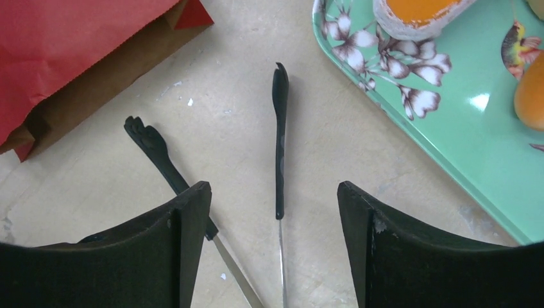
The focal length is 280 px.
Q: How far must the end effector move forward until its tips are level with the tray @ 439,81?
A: approx. 10.8 centimetres
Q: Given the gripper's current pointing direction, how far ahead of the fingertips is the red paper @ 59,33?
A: approx. 12.2 centimetres
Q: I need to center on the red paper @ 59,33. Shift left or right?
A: left
